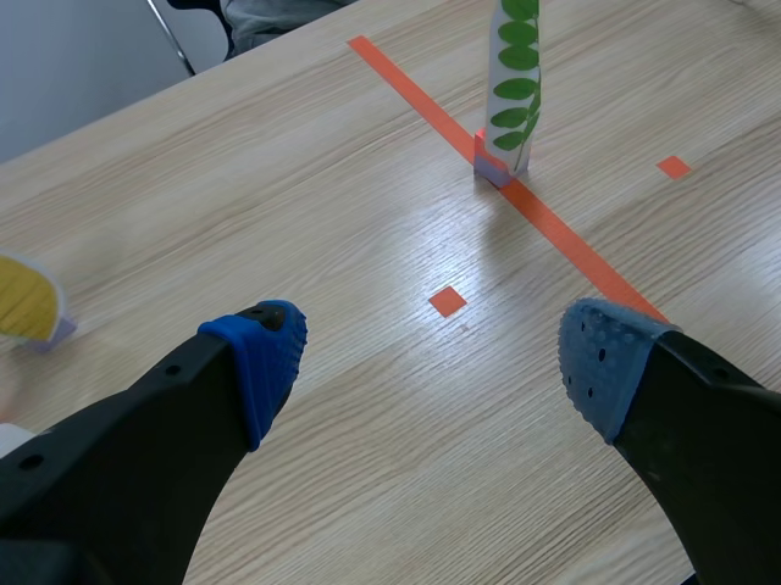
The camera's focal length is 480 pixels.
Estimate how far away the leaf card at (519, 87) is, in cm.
32.6
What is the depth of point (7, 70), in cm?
71.7
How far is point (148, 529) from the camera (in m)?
0.080
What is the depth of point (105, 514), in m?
0.070
